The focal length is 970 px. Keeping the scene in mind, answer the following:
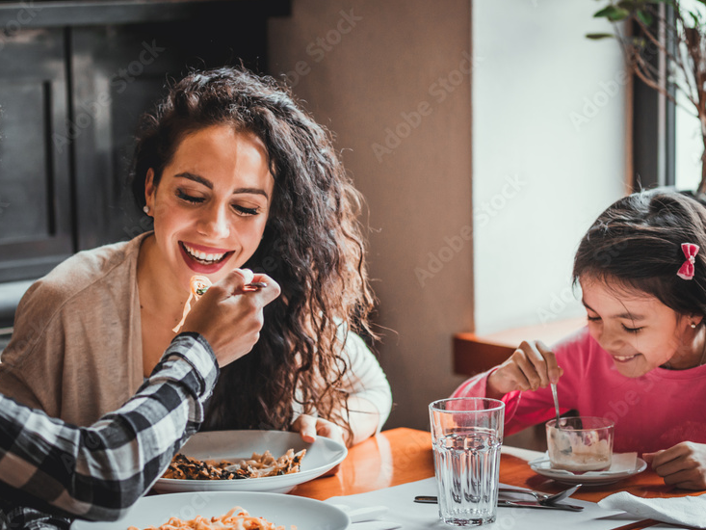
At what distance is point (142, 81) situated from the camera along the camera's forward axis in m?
2.76

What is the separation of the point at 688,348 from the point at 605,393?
0.17 m

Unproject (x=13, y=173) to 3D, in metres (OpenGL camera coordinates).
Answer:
(-0.90, 0.24, -2.56)

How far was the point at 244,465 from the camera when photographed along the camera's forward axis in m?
1.34

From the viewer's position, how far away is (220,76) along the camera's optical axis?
70.2 inches

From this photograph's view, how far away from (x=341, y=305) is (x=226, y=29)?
1.33m

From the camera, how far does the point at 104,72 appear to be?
267cm

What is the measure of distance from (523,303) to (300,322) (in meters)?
0.95

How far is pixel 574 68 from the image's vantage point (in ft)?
8.12

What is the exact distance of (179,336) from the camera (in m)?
1.09

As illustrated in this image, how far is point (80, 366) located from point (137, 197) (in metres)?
0.40

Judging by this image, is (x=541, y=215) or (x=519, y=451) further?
(x=541, y=215)

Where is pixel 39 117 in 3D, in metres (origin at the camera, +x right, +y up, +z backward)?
(-0.83, 0.39, -2.59)

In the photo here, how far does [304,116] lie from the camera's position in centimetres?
178

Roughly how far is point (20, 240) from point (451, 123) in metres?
1.18

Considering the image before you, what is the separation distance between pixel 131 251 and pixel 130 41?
1.20m

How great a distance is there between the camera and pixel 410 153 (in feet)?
8.25

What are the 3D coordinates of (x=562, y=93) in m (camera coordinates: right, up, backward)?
(0.54, 0.44, -2.47)

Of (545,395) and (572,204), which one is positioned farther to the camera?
(572,204)

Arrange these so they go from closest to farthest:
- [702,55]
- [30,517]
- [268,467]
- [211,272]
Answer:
[30,517]
[268,467]
[211,272]
[702,55]

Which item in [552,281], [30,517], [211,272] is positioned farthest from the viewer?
[552,281]

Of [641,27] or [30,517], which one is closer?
[30,517]

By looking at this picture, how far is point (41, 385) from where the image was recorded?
158cm
